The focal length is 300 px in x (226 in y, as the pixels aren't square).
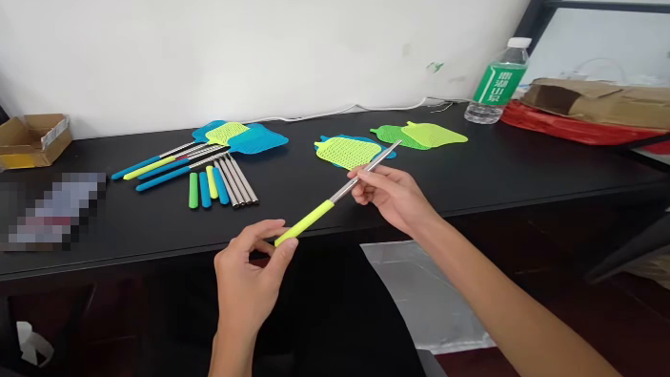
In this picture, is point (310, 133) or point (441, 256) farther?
point (310, 133)

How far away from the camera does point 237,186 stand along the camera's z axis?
47.4cm

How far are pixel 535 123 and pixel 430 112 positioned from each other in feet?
0.641

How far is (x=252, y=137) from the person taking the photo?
0.586m

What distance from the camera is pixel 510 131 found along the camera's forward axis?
0.744 meters

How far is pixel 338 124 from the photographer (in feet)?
2.276

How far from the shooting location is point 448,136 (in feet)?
2.192

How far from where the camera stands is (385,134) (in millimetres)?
656

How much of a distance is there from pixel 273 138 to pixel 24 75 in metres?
0.531

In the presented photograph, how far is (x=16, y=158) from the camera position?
447mm

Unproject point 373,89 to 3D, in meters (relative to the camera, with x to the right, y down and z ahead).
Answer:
(0.095, -0.309, 0.716)

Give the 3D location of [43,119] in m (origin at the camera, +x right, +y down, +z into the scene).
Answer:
(-0.626, -0.181, 0.514)

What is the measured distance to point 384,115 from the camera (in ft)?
2.477

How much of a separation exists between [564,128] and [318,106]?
0.469 meters

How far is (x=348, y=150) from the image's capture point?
0.589 meters

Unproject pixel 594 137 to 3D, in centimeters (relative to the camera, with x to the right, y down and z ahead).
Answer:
(46.4, -13.7, 67.4)

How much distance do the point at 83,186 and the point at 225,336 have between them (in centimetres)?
36.8

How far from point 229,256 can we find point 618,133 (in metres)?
0.724

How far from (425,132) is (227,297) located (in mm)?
545
